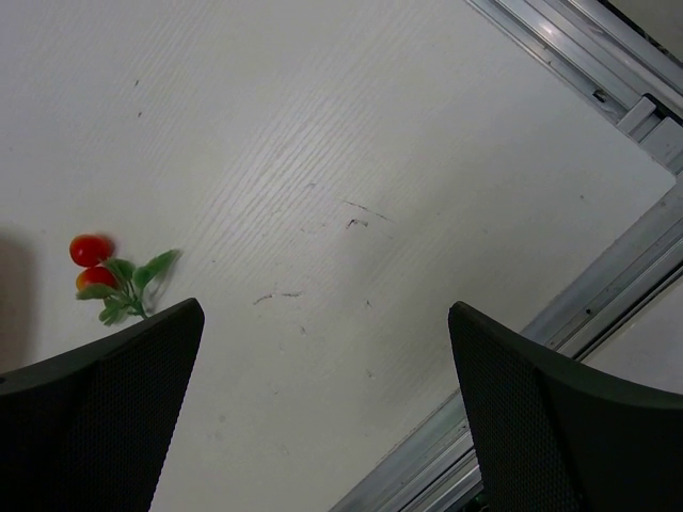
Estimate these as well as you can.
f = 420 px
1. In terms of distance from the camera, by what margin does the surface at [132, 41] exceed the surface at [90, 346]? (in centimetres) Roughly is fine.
about 19 cm
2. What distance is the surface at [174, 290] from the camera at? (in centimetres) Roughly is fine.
about 31 cm
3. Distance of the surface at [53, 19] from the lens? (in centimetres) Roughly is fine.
about 30 cm
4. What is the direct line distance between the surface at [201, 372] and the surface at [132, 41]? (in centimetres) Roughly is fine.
about 25 cm
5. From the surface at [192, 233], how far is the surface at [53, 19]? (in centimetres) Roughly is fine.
about 19 cm
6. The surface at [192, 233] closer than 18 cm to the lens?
no
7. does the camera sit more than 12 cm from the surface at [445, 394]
yes
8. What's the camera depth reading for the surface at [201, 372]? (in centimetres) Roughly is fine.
about 32 cm
